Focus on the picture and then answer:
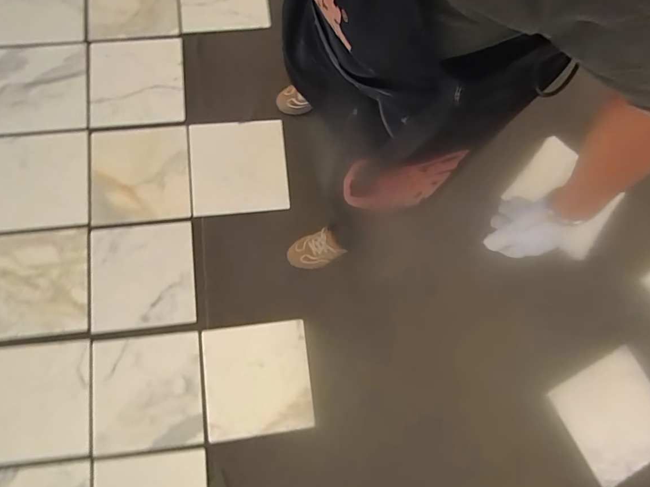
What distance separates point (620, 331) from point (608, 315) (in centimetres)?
6.3

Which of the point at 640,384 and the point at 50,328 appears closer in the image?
the point at 50,328

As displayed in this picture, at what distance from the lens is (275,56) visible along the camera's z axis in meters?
1.368

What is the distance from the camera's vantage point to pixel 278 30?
1369mm

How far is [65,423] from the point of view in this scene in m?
1.110

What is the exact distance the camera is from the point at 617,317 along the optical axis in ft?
4.881

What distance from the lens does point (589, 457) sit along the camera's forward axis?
130.8 centimetres

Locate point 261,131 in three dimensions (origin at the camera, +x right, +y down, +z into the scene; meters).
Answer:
(-0.226, -0.394, 1.346)

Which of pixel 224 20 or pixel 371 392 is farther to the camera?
pixel 371 392

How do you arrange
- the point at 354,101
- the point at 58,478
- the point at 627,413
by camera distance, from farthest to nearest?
the point at 627,413
the point at 58,478
the point at 354,101

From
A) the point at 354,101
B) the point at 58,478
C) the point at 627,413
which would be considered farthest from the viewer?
the point at 627,413

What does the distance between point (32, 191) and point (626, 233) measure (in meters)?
2.164

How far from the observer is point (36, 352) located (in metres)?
1.118

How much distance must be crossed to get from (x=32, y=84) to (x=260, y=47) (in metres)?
0.825

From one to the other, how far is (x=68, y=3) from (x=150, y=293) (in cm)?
113.9

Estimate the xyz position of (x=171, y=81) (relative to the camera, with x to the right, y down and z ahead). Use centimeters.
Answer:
(-54.9, -57.8, 134.1)

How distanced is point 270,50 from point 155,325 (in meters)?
1.020

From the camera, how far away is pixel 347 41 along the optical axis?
342 millimetres

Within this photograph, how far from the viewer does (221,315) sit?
1237 mm

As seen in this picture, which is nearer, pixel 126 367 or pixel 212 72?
pixel 126 367

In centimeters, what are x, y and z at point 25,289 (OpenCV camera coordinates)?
(-95.8, 14.9, 120.3)

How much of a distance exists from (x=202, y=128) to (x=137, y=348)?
0.751 metres

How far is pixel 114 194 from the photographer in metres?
1.267
